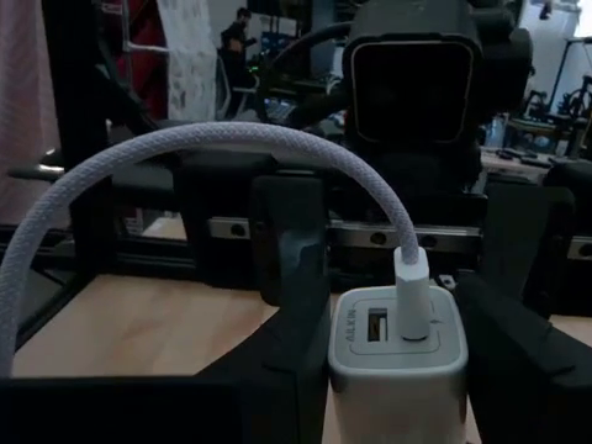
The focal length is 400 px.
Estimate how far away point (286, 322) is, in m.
0.074
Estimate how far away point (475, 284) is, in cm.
9.7
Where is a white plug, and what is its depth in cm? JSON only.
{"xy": [415, 308], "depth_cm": 8.1}
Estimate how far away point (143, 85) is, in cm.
197.4
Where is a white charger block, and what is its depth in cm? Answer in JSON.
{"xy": [397, 376], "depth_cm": 7.6}
